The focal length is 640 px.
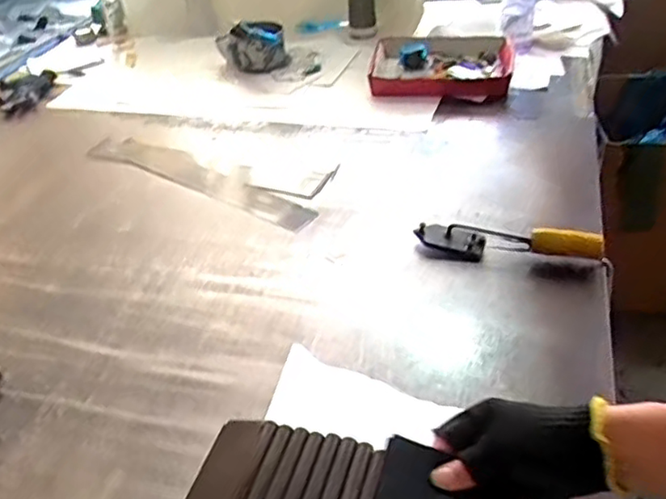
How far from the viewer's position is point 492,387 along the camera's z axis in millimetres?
790

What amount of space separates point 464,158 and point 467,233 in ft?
0.906

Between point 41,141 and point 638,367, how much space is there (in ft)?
5.481

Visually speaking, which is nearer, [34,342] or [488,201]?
[34,342]

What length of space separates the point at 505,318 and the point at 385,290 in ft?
0.568

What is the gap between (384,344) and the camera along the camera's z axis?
856 millimetres

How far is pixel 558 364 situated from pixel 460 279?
18.0cm

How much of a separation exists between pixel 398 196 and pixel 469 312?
0.955ft

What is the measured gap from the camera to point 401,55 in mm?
1565

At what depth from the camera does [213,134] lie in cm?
137.0

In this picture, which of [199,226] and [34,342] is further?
[199,226]

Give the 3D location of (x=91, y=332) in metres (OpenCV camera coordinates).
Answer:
(-0.341, 0.117, 0.899)

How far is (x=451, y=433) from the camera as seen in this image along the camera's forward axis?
1.699ft

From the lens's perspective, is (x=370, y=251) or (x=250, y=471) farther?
(x=370, y=251)

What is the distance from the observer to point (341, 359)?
0.817 meters

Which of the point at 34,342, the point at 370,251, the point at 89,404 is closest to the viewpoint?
the point at 89,404

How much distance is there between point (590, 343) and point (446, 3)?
60.35 inches

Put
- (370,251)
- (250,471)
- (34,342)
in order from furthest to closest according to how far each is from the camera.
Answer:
(370,251), (34,342), (250,471)

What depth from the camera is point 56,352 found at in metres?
0.874

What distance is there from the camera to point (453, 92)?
1.405 m

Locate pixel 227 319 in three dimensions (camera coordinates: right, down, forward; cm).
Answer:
(-14.9, 9.9, 90.1)

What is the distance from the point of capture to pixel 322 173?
1198 millimetres

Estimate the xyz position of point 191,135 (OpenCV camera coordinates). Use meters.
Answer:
(-0.305, -0.246, 1.366)
